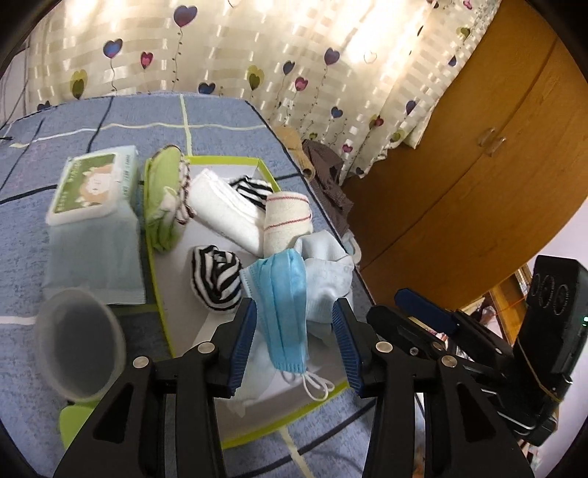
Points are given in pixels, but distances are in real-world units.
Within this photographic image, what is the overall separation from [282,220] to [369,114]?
0.743 m

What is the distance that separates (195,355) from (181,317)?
0.110 metres

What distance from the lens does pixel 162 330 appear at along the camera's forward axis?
152 mm

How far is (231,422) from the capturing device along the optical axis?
129 mm

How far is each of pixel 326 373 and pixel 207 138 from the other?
36.8 centimetres

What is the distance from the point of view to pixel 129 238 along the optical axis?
0.127 meters

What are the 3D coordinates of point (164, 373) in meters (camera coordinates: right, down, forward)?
(-0.046, 0.046, 0.063)

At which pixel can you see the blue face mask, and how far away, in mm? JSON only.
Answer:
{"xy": [285, 302], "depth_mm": 143}

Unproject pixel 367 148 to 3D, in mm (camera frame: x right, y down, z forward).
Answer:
(304, -395, 819)

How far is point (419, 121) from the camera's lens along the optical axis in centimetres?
69.4

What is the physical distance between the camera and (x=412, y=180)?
2.638 ft

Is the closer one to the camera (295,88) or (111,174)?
(111,174)

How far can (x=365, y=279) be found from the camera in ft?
3.588

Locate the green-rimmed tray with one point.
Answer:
(153, 265)

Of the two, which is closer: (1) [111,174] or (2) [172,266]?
(1) [111,174]

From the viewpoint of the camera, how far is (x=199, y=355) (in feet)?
0.233

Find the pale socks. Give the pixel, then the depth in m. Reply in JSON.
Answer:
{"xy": [327, 279], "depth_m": 0.172}

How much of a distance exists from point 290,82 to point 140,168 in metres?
0.536

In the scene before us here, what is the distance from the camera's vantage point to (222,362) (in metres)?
0.071

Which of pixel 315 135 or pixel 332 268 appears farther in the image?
pixel 315 135
